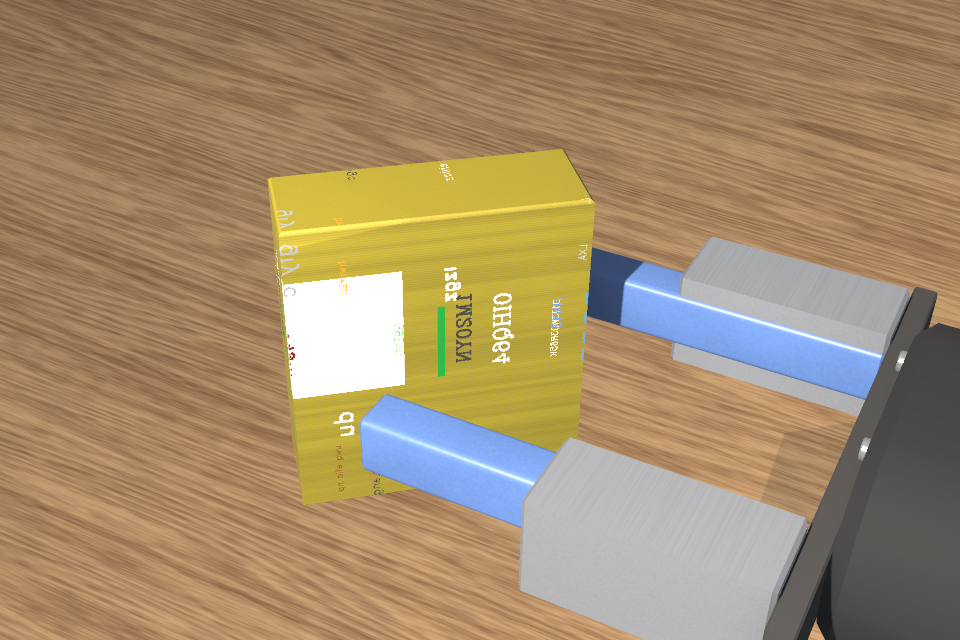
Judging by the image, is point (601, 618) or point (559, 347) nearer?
point (601, 618)

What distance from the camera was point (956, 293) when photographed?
1.781 meters

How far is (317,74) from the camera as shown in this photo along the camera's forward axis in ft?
6.800

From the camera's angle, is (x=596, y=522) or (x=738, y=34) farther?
(x=738, y=34)

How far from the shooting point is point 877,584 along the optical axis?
0.252m

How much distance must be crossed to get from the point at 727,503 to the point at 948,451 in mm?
45

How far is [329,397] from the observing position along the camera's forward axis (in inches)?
12.67

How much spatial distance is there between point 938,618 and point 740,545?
0.129 ft

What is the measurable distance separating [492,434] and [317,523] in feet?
4.364

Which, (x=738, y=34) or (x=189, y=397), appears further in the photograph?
(x=738, y=34)

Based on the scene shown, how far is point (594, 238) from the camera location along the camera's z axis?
1.853m

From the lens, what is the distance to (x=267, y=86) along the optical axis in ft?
6.752

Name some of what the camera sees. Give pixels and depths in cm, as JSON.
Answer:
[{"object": "box", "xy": [430, 302], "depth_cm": 31.2}]

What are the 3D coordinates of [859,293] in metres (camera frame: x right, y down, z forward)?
(0.096, -0.007, 0.327)

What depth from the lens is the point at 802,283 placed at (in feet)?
1.084

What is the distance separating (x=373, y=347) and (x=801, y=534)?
0.113 meters

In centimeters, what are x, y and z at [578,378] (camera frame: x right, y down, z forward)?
(2.6, 1.5, 33.7)

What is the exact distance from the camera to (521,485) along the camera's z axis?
279 mm
